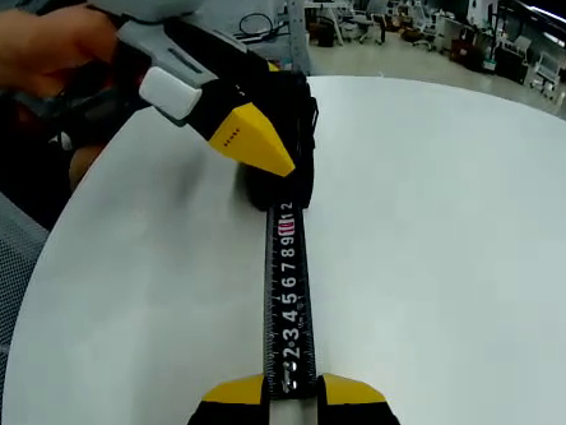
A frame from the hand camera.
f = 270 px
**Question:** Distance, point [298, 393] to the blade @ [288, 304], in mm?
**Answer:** 44 millimetres

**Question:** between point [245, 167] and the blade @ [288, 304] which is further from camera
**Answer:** point [245, 167]

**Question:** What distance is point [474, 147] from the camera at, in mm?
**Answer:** 242 millimetres

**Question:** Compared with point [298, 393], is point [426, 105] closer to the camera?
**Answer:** no

